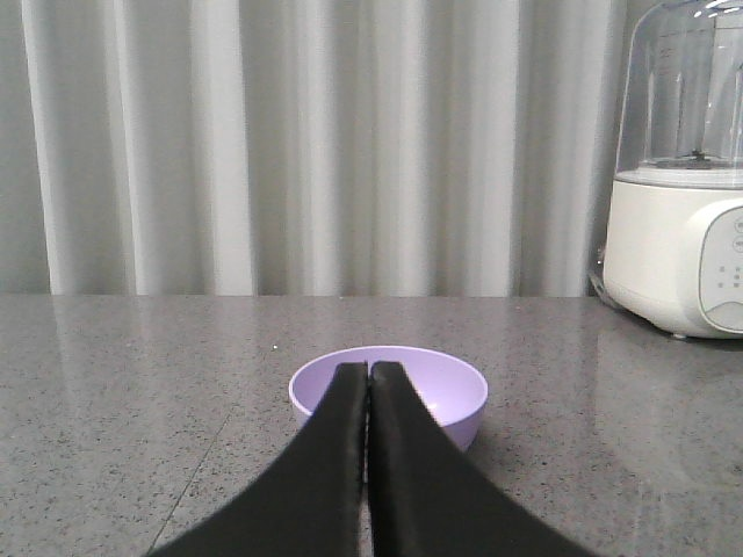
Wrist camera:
Can you see if the bowl near (447, 393) is left of the fingertips? No
How far in the gripper's pointing direction does the bowl near (447, 393) lie beyond the fingertips? 10.2 inches
